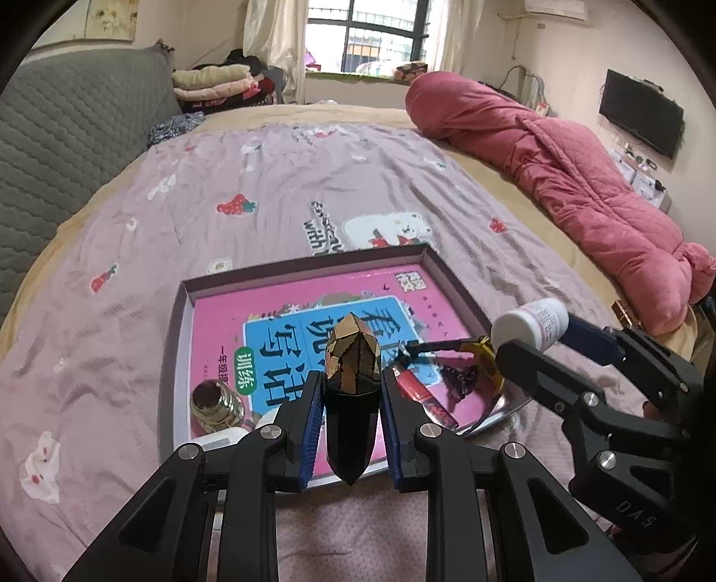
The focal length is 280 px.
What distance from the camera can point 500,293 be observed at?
344 mm

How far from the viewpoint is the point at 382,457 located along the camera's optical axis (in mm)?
189

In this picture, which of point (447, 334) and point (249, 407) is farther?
point (447, 334)

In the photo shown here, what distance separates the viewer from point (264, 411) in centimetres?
20.8

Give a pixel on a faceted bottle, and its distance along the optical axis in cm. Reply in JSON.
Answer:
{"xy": [354, 372], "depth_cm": 10.6}

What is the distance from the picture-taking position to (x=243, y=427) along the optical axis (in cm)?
19.4

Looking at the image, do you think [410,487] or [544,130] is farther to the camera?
[544,130]

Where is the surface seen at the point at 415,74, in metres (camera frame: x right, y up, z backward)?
(0.638, 2.396, -2.040)

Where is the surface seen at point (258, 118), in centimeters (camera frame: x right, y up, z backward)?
(-44.2, 87.9, -101.2)

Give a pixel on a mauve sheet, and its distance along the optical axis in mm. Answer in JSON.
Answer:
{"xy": [251, 188], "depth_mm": 468}

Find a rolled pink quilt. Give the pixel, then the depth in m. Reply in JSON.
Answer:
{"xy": [573, 179], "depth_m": 0.550}

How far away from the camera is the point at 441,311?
298 mm

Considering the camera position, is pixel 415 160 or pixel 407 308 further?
pixel 415 160

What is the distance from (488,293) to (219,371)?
0.335 m

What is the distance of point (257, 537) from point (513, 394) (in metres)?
0.249

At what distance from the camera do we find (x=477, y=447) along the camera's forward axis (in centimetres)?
7.3

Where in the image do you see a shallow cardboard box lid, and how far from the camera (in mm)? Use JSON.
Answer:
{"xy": [436, 264], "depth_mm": 325}

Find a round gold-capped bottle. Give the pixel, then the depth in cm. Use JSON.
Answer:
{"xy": [215, 403], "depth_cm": 17.5}

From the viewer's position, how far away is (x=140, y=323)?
249mm

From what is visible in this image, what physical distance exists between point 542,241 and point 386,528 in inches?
22.63

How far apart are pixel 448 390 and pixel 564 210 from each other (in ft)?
2.109

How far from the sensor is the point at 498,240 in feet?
1.421

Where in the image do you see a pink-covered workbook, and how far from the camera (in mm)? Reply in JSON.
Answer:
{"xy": [278, 314], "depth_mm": 281}
